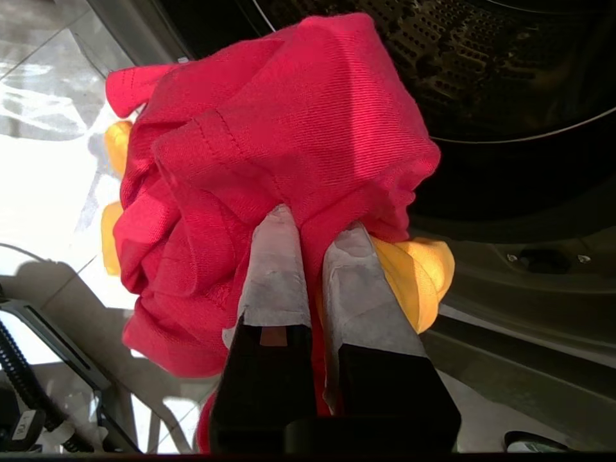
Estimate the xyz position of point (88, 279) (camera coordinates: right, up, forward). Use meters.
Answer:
(-0.405, -0.089, 0.728)

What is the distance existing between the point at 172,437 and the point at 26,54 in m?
0.763

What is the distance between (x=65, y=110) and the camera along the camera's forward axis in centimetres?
72.4

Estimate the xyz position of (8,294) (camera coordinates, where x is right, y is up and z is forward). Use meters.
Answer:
(-0.533, -0.114, 0.687)

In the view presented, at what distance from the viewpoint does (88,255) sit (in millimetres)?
730

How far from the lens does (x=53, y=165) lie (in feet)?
2.347

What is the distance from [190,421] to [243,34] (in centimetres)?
68.4

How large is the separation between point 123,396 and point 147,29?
63.3 cm

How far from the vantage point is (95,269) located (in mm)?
732

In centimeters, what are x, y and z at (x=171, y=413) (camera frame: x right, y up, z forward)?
(-26.4, -35.0, 77.1)

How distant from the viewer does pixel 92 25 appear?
73.5 centimetres

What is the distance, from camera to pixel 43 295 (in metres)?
0.704

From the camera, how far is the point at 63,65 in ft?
2.377

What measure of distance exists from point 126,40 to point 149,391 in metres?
0.611

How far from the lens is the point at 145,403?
75.7 centimetres

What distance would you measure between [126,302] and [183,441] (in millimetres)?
288

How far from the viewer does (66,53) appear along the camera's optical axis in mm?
727

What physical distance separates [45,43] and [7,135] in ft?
0.605
